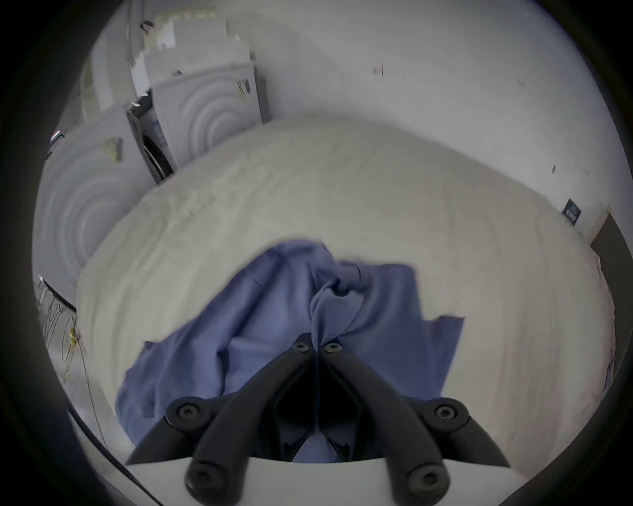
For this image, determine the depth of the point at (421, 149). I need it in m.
Roughly 0.484 m.
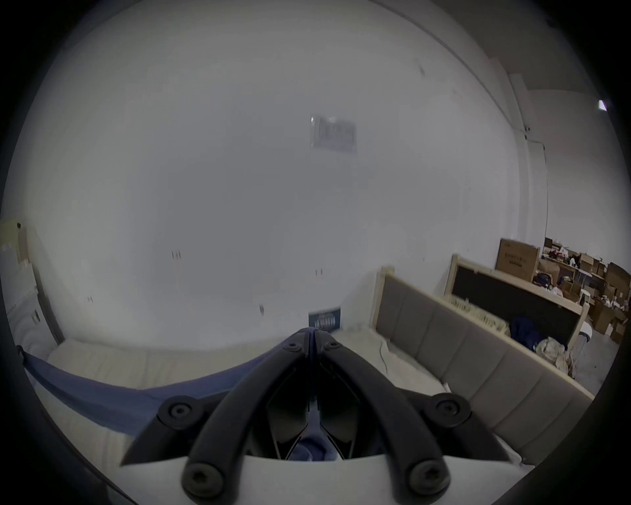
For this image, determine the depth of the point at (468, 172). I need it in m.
Roughly 1.117 m.
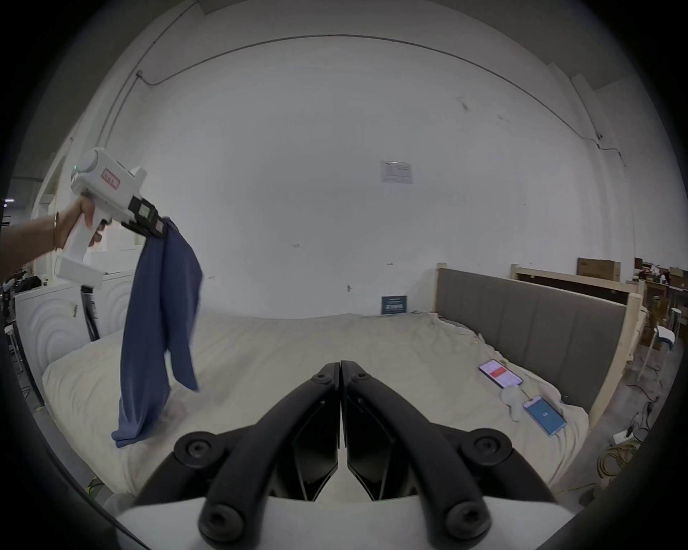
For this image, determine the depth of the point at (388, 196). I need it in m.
Roughly 1.264 m.
